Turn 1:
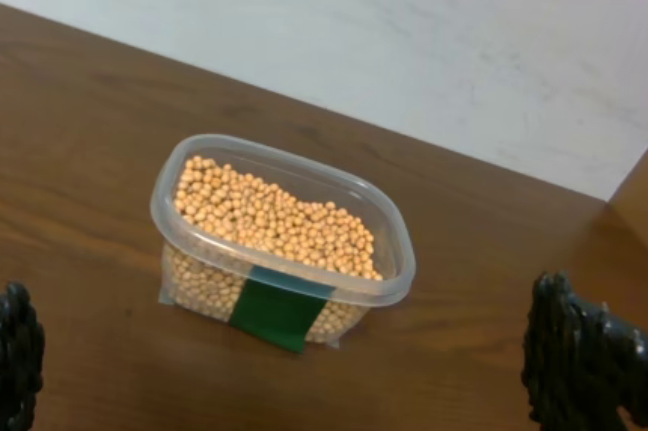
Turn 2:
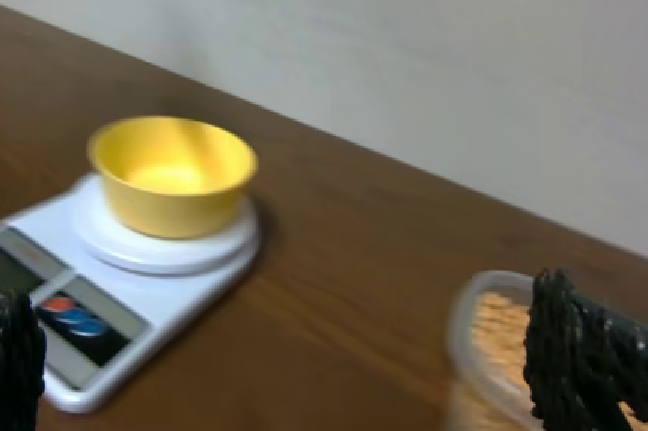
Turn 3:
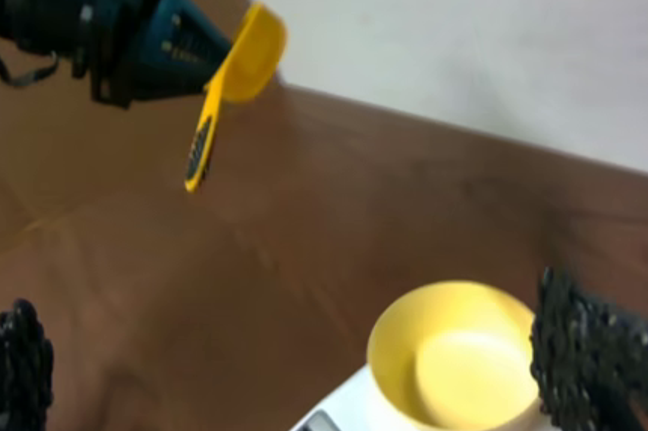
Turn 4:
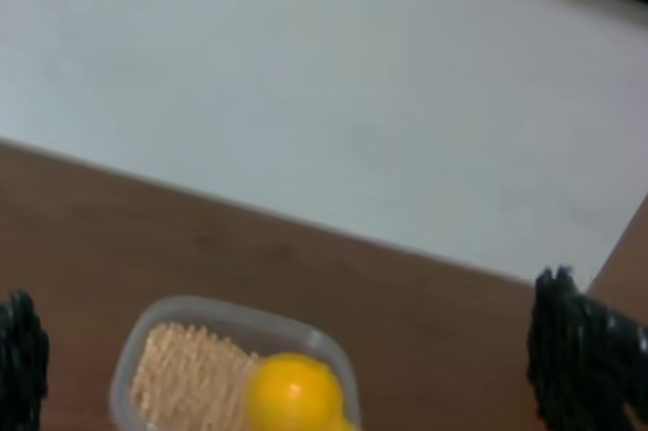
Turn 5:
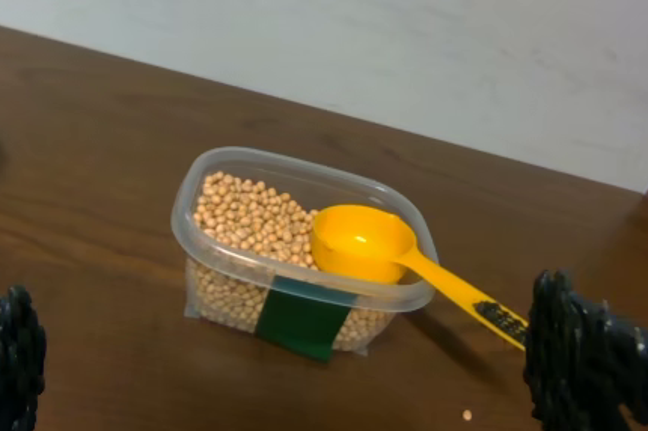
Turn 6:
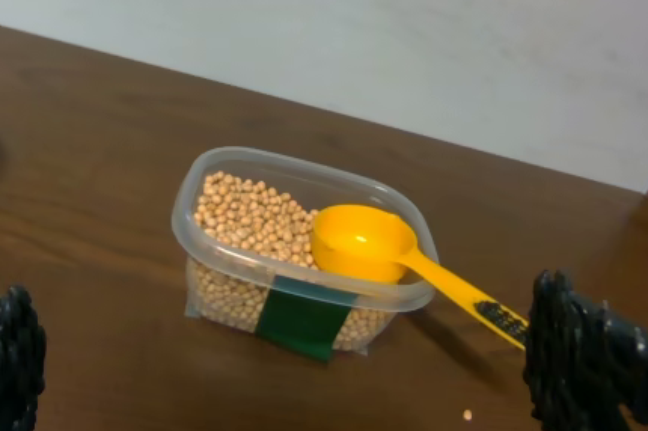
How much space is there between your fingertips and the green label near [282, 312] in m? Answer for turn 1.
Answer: 0.190
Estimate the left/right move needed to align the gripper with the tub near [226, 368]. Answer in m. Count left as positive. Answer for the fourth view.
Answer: 0.035
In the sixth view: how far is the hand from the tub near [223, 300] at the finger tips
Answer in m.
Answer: 0.192
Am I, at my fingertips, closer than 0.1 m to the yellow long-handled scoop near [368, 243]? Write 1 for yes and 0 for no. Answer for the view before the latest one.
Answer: 0
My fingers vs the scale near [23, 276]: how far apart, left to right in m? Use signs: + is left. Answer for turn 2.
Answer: 0.163
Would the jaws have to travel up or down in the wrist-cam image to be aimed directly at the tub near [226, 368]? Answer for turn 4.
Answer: down
